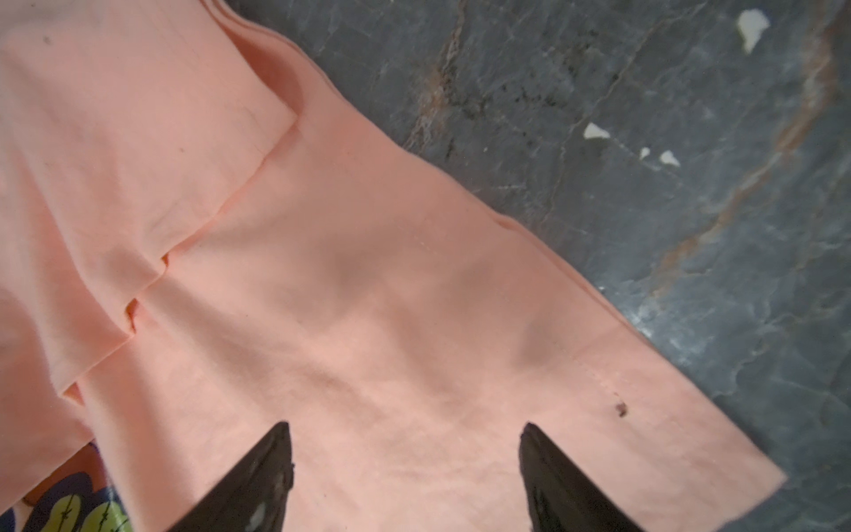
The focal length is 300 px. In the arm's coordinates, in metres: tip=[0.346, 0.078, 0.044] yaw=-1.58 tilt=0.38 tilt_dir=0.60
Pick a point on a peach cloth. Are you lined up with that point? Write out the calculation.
Peach cloth: pixel (249, 270)
Where the gripper would land: (422, 381)
Error right in the picture ≈ -0.077 m
Error up in the picture ≈ 0.042 m
Picture right, in the arm's axes = (cos(yaw), sin(yaw)) = (cos(-1.58), sin(-1.58)) = (-0.009, -1.000)
Picture up, in the arm's axes = (-sin(yaw), cos(yaw)) = (1.000, -0.009)
Move = error right · picture right + error up · picture up = -0.077 · (-0.009, -1.000) + 0.042 · (1.000, -0.009) = (0.043, 0.077) m
Goal = tip + move = (0.346, 0.078) + (0.043, 0.077) = (0.389, 0.155) m
Length of the move = √(0.043² + 0.077²) = 0.088 m
Lined up (within 0.02 m)? 0.088 ≥ 0.02, so no
